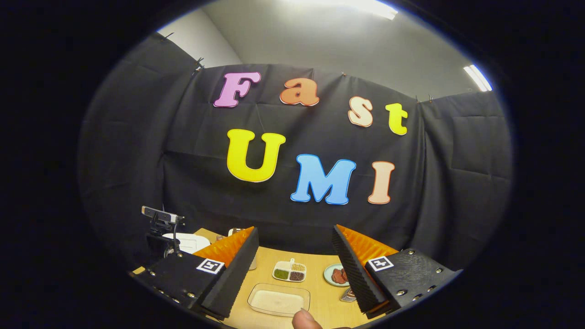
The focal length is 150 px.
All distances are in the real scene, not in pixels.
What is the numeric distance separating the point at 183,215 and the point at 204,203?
0.224 metres

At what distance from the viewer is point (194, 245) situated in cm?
42.2

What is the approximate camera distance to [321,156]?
80.6 cm

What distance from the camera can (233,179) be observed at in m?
0.781

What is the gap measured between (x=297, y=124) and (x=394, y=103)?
78.9cm

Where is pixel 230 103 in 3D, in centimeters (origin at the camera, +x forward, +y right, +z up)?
(75.4, -38.3, 44.2)

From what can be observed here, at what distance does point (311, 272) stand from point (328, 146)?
78.7 centimetres

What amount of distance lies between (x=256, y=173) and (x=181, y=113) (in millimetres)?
716

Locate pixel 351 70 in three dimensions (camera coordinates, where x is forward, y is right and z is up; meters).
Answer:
(1.753, 0.939, 1.800)

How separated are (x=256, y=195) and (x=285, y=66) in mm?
975

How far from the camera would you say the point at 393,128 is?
81.0cm

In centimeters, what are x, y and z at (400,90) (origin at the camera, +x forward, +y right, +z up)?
(165.2, 183.1, 150.7)

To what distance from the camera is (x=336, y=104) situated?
80.4cm

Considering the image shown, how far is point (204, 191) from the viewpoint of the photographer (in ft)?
2.507

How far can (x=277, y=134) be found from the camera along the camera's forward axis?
0.786 metres

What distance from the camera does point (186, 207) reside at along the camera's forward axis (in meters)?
0.742

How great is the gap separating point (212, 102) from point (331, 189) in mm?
957

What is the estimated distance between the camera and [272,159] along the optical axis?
788mm
